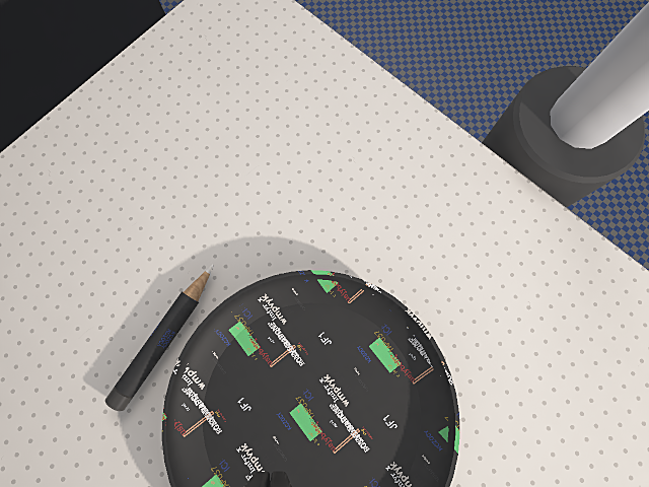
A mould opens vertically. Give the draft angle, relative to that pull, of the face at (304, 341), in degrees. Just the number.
90
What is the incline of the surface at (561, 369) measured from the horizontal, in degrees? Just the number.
0
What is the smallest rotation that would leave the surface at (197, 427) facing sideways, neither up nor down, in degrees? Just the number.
65
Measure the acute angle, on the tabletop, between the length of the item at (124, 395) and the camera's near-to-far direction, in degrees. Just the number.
33
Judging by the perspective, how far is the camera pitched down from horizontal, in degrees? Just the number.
76
